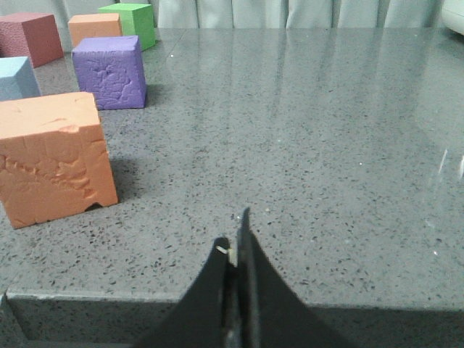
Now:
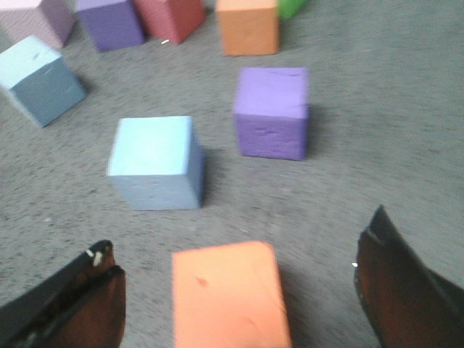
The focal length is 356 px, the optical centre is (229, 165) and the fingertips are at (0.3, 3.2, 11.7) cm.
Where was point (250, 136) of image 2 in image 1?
[91, 81]
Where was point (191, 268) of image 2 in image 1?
[9, 106]
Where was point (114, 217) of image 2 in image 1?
out of view
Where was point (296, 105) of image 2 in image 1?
[128, 46]
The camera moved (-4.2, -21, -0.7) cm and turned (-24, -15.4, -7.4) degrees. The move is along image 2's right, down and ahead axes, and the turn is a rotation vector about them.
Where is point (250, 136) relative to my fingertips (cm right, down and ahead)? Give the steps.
Match in image 1: (91, 81)
Lens distortion: small
Corrected for the turn = (91, 81) rotated by (24, 15.4, 7.4) degrees = (200, -108)
Shift in y = -108 - 136 = -244 px
Pixels from centre = -108 - 165 = -273 px
Depth = (focal length * move down - pixels from centre * move ahead) / shift = (356 * (-21) - (-273) * (-0.7)) / (-244) = (-7476 - 191.1) / (-244) = -7667.1 / (-244) = 31.4 cm
Right of the camera = (x - centre x) * depth / focal length = (250 - 229) * 31.4 / 356 = 1.9 cm
Down from the camera = (y - centre y) * depth / focal length = (136 - 165) * 31.4 / 356 = -2.6 cm
Offset = (right, down, depth) - fingertips = (1.9, -2.6, 31.4) - (0.3, 3.2, 11.7) = (1.6, -5.8, 19.7) cm
Would closing now pinch that exact spot? no
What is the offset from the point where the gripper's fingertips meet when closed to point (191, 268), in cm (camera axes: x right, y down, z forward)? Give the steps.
Match in image 1: (9, 106)
Lens distortion: small
Corrected for the turn = (9, 106) rotated by (24, 15.4, 7.4) degrees = (118, -76)
Shift in y = -76 - 268 = -344 px
Pixels from centre = -76 - 165 = -241 px
Depth = (focal length * move down - pixels from centre * move ahead) / shift = (356 * (-21) - (-241) * (-0.7)) / (-344) = (-7476 - 168.7) / (-344) = -7644.7 / (-344) = 22.2 cm
Right of the camera = (x - centre x) * depth / focal length = (191 - 229) * 22.2 / 356 = -2.4 cm
Down from the camera = (y - centre y) * depth / focal length = (268 - 165) * 22.2 / 356 = 6.4 cm
Offset = (right, down, depth) - fingertips = (-2.4, 6.4, 22.2) - (0.3, 3.2, 11.7) = (-2.7, 3.2, 10.5) cm
Would closing now pinch that exact spot? no
